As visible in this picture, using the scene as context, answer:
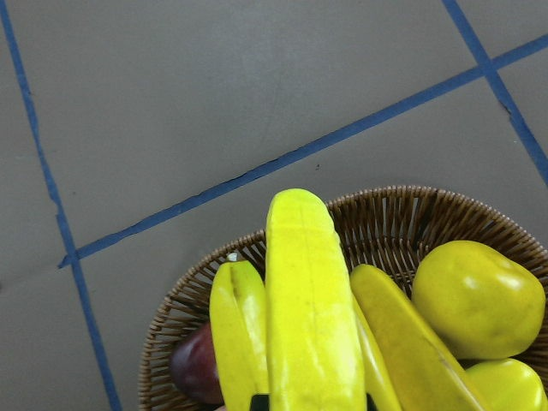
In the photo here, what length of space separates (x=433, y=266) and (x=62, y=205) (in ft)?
1.088

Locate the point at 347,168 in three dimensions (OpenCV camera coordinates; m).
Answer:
(0.061, -0.030, 0.333)

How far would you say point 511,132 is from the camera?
1.028 ft

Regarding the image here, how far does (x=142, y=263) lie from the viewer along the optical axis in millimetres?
356

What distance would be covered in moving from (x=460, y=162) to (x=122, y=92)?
0.313 meters

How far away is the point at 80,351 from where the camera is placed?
35.6cm

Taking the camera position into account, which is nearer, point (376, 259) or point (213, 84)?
point (376, 259)

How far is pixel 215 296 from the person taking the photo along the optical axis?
0.254m

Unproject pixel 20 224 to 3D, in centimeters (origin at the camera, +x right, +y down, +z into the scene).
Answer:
(-24.8, 2.0, 38.4)

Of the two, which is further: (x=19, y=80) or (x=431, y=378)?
(x=19, y=80)

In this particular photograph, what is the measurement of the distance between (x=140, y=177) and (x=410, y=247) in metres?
0.244

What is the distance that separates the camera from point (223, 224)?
0.347 meters

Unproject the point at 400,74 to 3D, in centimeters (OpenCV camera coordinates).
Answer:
(10.6, -11.0, 33.6)

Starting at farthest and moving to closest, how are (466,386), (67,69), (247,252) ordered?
(67,69) → (247,252) → (466,386)

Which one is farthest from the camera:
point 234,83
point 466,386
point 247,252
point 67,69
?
point 67,69

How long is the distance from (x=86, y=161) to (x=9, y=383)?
217mm

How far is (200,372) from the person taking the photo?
271 millimetres

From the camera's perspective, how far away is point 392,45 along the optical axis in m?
0.340

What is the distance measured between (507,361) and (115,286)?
1.020 feet

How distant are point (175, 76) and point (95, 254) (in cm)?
18.2

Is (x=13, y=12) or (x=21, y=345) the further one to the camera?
(x=13, y=12)

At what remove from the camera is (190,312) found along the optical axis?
0.312m

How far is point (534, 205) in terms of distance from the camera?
0.992ft
